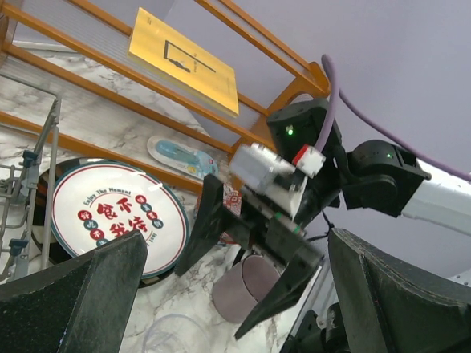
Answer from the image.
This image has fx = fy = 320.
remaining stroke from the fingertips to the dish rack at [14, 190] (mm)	163
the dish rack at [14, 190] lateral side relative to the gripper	left
